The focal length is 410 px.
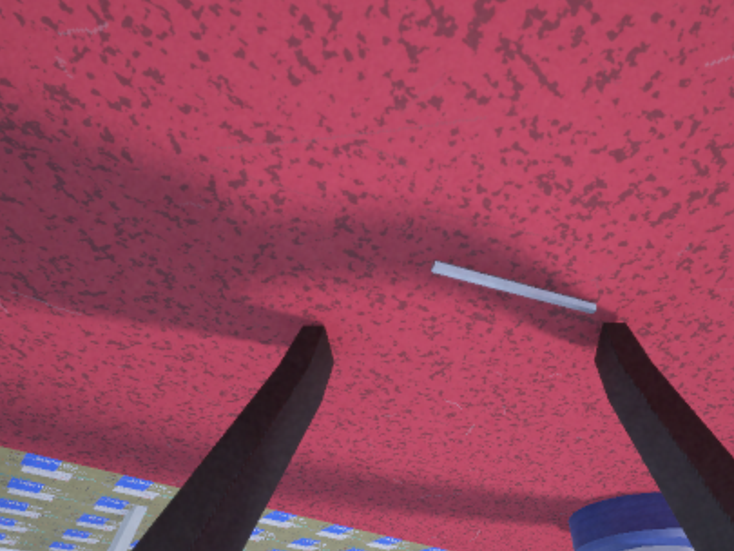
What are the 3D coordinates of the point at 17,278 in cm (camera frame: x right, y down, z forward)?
(-9.4, -0.1, 14.0)

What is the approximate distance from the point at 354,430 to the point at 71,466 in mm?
2572

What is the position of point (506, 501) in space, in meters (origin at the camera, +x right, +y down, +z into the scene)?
(0.086, 0.130, 0.240)

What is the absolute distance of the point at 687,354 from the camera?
12.3 cm

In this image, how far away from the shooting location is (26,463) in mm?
2305

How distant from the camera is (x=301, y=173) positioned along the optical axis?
0.317 ft

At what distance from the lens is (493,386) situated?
15.2 centimetres

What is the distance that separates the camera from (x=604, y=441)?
0.17m

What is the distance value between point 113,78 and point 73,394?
5.67 inches

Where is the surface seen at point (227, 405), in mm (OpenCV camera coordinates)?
(-50, 50, 185)

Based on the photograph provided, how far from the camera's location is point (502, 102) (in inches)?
2.96

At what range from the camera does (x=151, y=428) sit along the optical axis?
208 mm

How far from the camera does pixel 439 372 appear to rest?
0.491ft

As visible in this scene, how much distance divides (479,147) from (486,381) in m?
0.10

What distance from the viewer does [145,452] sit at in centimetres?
22.9
